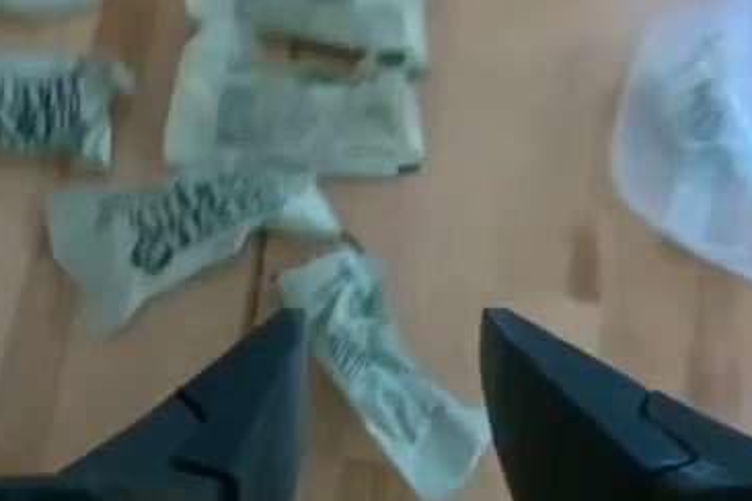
Q: Per the end effector's camera, does it need to go up or down to point at the crinkled wrapper @ (x=377, y=358)? Tell me briefly.
A: Down, in its own frame.
Q: Still short of the crinkled wrapper @ (x=377, y=358) after the jaws advance 40mm straight ahead? (Y/N)
A: N
